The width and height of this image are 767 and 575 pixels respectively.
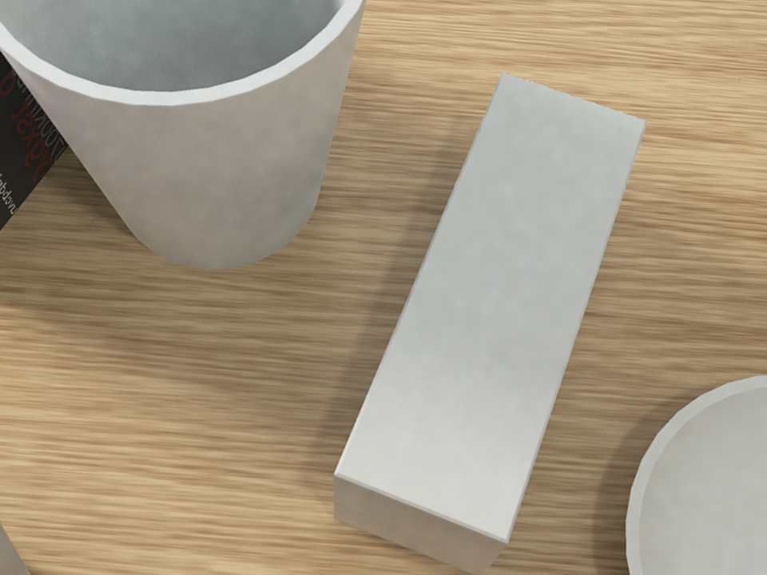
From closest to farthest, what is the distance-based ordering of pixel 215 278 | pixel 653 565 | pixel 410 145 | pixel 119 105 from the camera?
pixel 119 105, pixel 653 565, pixel 215 278, pixel 410 145

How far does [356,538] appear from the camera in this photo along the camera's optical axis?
0.251 meters

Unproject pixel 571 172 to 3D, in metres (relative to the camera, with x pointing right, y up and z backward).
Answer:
(0.046, 0.028, -0.248)

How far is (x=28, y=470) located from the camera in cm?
25.4

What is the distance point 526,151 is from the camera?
0.819ft

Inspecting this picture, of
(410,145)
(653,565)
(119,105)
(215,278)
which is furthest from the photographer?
(410,145)

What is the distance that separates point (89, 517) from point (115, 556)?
1.2cm

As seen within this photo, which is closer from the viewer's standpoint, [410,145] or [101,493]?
[101,493]

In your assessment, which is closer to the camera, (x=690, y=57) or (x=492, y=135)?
(x=492, y=135)

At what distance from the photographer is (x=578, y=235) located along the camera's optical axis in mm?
240

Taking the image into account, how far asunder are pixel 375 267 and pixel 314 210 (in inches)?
0.98

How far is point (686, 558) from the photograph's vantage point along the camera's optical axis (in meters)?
0.248

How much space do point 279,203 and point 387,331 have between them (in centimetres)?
4.8

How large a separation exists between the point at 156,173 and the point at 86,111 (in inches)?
1.01

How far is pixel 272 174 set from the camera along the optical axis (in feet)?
0.763

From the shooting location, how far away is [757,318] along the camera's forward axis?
28.1 centimetres

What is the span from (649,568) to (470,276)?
0.258ft

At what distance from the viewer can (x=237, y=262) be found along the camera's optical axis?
277 millimetres

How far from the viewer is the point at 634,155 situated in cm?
25.1

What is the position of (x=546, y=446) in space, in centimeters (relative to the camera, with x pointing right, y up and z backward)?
(4.2, -4.1, -26.3)

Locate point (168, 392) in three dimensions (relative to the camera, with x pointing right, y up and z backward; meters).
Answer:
(-0.055, -0.027, -0.264)

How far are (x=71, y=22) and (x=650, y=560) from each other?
0.616 feet
